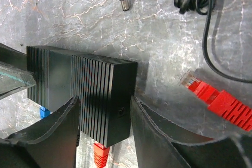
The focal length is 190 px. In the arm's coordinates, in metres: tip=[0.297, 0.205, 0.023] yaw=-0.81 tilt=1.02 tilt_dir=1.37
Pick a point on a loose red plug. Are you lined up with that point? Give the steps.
Loose red plug: pixel (218, 99)
Going straight down, the gripper lands at: (105, 100)
Gap right in the image ~ 0.078 m
Gap up in the image ~ 0.010 m
Image right, in the arm's axes = (cos(yaw), sin(yaw)) = (cos(-0.81), sin(-0.81)) = (0.689, -0.724)
Image up, in the arm's axes = (-sin(yaw), cos(yaw)) = (0.724, 0.689)
Move = gap right * image right + gap up * image up = 0.078 * (0.689, -0.724) + 0.010 * (0.724, 0.689) = (0.061, -0.050) m
Goal = tip + move = (0.297, 0.205) + (0.061, -0.050) = (0.358, 0.155) m
Length of the move = sqrt(0.061**2 + (-0.050)**2) = 0.079 m
Lined up (within 0.02 m)? 0.079 >= 0.02, so no
